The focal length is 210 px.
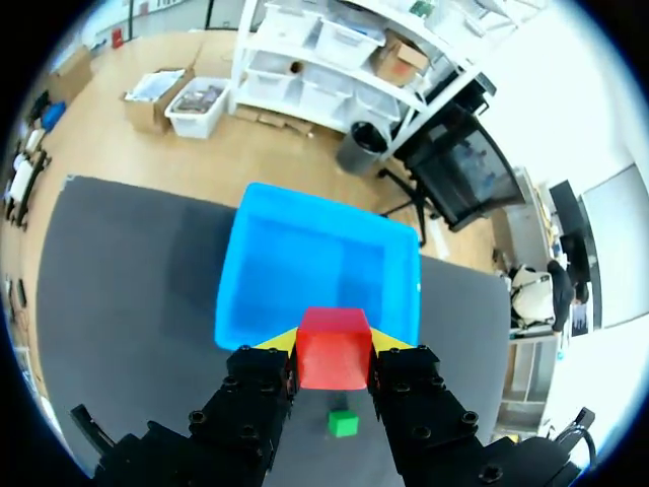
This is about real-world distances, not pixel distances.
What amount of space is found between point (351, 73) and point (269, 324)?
1129mm

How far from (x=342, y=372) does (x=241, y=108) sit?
4.835 ft

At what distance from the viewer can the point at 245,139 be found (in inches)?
42.74

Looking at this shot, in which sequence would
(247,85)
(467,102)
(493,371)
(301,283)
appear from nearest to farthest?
(301,283)
(493,371)
(247,85)
(467,102)

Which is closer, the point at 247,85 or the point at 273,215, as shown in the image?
the point at 273,215

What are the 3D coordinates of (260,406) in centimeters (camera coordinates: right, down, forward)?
(-2.5, 5.3, 5.5)

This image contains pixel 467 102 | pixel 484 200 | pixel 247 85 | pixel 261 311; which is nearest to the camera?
pixel 261 311

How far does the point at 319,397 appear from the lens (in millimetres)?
238

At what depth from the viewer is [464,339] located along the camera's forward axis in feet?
1.238

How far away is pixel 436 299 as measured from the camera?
14.41 inches

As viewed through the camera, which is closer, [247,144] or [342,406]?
[342,406]

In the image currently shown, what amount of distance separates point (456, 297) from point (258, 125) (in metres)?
1.379

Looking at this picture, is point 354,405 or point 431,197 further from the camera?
point 431,197

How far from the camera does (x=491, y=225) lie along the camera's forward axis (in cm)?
200.7

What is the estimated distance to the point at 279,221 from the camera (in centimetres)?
27.4

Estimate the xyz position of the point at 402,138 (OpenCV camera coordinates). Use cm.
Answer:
(44.4, -71.4, 121.1)

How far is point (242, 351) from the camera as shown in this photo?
8.4cm

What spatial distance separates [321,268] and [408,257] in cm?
11.8

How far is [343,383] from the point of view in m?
0.096

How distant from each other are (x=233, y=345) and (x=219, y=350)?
78 mm

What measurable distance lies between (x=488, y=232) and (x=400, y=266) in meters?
2.305

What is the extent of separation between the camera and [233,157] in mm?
1030

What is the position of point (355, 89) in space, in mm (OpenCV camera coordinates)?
(133, -974, 1048)
